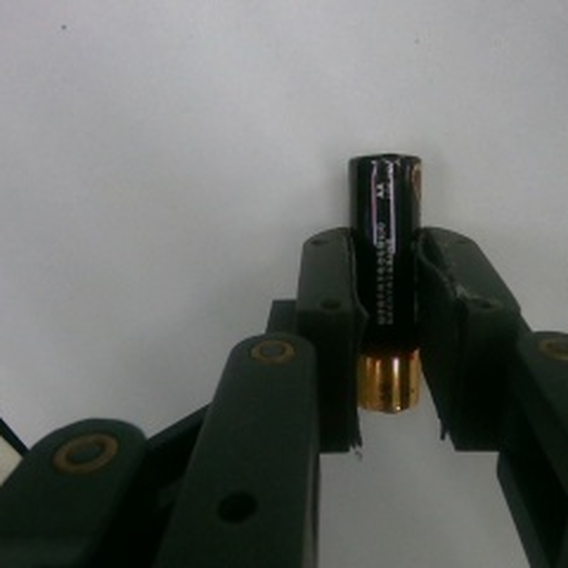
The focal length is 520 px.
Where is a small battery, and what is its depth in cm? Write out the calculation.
Pixel: (386, 171)
Endpoints: (385, 155), (385, 410)
Apparent size = 410 - 155 = 255 px
Real size ≈ 4.5 cm
Distance from the camera = focal length × real size / apparent size = 520 × 4.5 / 255 = 9.2 cm
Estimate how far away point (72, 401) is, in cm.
11.9
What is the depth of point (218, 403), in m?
0.06
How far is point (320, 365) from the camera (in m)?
0.07
